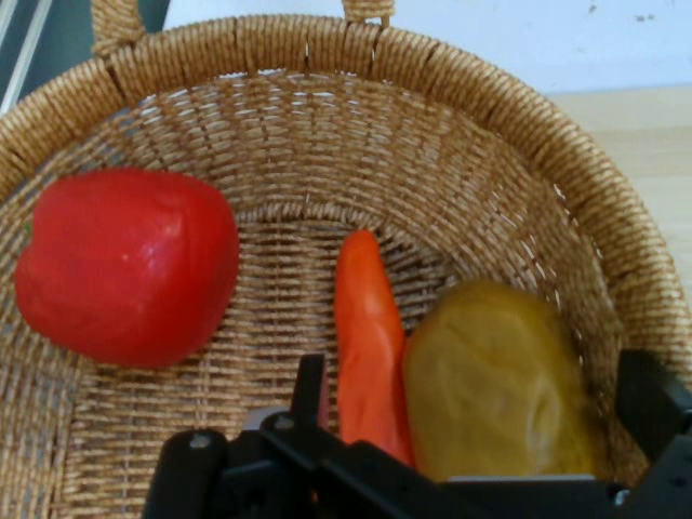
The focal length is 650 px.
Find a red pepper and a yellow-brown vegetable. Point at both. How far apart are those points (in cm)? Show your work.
Red pepper: pixel (125, 275), depth ≈ 21.6 cm
Yellow-brown vegetable: pixel (481, 341), depth ≈ 20.1 cm
Offset across the image ≈ 11.6 cm
Depth offset = 21.6 − 20.1 = 1.5 cm
Distance = √(offset across the image² + depth offset²) = √(11.6² + 1.5²) = 11.7 cm
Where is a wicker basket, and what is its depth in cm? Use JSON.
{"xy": [332, 127], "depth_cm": 27.5}
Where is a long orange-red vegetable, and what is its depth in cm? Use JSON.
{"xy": [371, 335], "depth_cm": 24.2}
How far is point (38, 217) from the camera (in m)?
0.224
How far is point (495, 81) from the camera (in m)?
0.223
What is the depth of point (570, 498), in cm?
10.8
